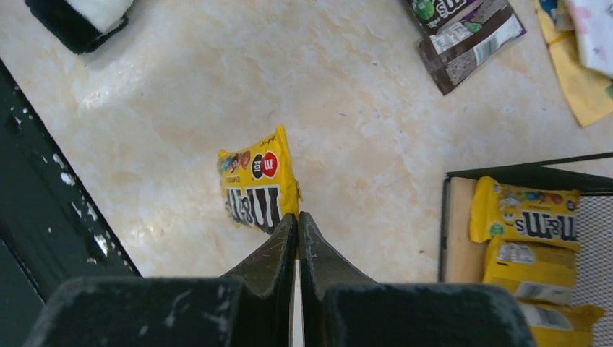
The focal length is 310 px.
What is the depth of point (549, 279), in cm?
30.1
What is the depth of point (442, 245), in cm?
32.2
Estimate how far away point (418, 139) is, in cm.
32.8
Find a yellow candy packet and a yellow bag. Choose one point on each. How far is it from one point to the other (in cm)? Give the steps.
Yellow candy packet: at (517, 213), depth ≈ 31.0 cm
Yellow bag: at (530, 269), depth ≈ 29.4 cm
Difference in the image plane ≈ 5.1 cm
Depth difference = 31.0 - 29.4 = 1.6 cm
Total distance = √(difference in the image plane² + depth difference²) = √(5.1² + 1.6²) = 5.3 cm
